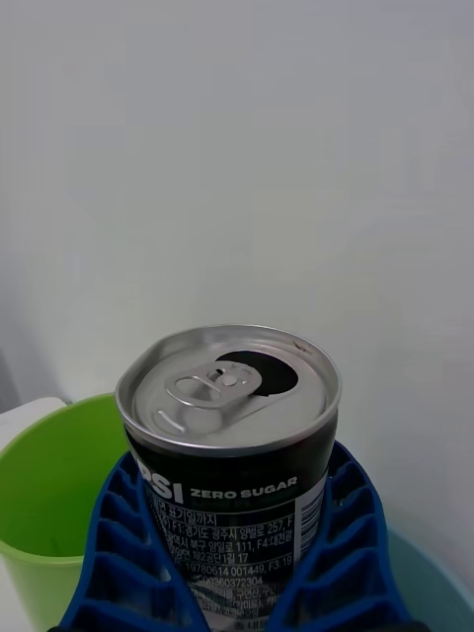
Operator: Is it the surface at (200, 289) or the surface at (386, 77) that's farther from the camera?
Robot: The surface at (200, 289).
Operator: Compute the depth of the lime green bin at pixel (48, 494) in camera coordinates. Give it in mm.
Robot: Approx. 313 mm.
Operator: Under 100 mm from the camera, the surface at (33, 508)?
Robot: No.
